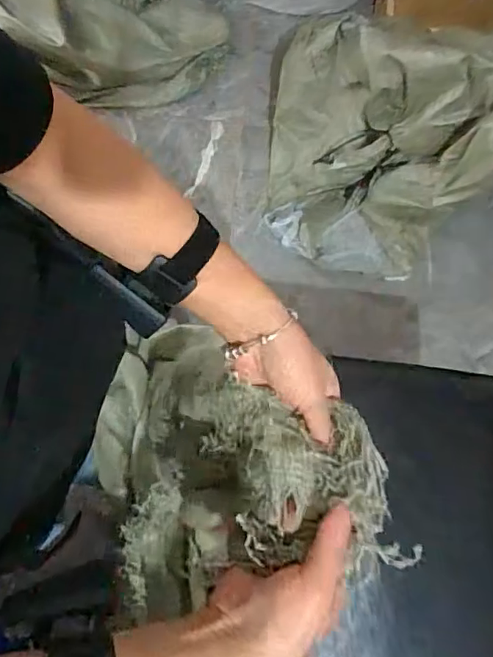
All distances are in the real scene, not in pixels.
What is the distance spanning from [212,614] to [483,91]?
3.191ft

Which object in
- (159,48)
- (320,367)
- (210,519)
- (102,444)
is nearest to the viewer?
(320,367)

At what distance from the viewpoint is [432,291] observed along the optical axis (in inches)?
51.10

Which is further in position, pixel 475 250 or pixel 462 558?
pixel 475 250

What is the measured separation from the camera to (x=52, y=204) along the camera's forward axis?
299 millimetres

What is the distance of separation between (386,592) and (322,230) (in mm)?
761

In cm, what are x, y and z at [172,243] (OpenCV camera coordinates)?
(-5.1, -6.1, 32.9)

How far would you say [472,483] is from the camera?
2.924 ft

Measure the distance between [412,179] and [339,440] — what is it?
90.1 cm

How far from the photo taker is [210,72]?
129.4 centimetres

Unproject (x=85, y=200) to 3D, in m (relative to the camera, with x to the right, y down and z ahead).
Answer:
(-0.100, -0.081, 0.293)

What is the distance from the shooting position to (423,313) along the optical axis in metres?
1.306

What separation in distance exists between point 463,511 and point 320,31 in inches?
37.83

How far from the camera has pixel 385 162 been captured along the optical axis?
120.9cm

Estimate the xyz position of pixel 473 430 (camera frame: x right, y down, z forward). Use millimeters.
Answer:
(323, 123, 895)

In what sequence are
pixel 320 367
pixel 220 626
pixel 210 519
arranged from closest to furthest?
pixel 220 626 < pixel 320 367 < pixel 210 519

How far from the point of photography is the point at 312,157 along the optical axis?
4.122 feet

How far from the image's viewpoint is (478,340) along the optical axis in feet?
4.371

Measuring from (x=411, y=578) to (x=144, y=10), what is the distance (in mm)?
1367

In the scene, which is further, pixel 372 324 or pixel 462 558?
pixel 372 324

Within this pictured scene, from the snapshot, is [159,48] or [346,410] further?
[159,48]

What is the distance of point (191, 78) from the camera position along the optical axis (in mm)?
1259

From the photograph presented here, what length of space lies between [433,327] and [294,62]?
0.707 metres
